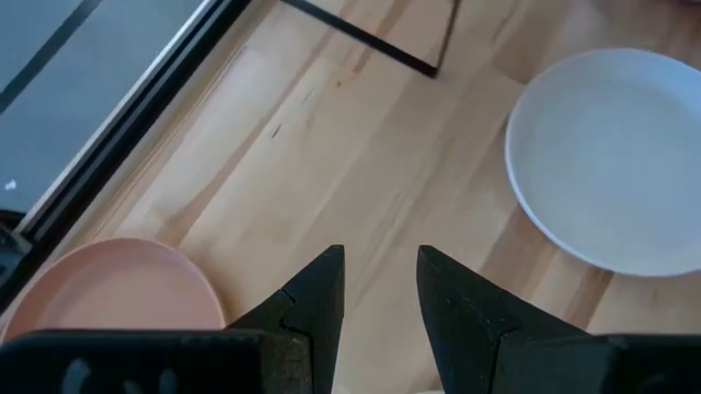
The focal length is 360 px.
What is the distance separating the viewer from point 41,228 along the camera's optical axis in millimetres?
305

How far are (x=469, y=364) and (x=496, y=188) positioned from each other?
250 millimetres

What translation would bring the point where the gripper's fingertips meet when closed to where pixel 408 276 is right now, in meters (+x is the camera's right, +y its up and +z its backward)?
(0.034, -0.043, -0.177)

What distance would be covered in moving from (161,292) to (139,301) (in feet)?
0.066

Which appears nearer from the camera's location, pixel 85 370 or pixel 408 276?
pixel 85 370

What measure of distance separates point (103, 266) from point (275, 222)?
6.04 inches

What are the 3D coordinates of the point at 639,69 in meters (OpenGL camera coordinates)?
(0.245, 0.112, -0.300)

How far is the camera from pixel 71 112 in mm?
1350

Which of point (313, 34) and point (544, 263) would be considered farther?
point (313, 34)

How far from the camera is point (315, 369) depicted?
0.203 ft

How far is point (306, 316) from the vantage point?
0.063 metres

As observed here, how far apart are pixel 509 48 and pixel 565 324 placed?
1.079ft

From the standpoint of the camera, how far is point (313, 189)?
0.309 metres

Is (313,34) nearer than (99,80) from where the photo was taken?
Yes

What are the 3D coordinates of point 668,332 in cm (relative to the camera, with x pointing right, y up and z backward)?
(23.6, -9.9, -26.3)

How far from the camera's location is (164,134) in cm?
33.2

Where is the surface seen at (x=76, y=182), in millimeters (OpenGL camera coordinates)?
(-245, 16, -310)

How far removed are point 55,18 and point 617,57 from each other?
1.976 meters

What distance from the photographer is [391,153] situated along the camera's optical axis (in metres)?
0.311

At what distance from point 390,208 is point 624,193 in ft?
0.628

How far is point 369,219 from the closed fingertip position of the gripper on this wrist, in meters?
0.190

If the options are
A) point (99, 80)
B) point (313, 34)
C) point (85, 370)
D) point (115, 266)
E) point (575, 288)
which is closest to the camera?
point (85, 370)

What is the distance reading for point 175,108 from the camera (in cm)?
33.8

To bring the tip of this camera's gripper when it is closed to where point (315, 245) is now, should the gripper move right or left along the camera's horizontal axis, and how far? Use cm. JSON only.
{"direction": "left", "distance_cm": 4.1}

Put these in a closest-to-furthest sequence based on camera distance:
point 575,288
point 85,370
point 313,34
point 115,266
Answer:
point 85,370 → point 575,288 → point 115,266 → point 313,34

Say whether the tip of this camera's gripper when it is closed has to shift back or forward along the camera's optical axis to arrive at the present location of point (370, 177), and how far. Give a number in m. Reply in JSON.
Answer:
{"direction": "forward", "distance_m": 0.198}

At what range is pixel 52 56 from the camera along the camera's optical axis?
1.419 m
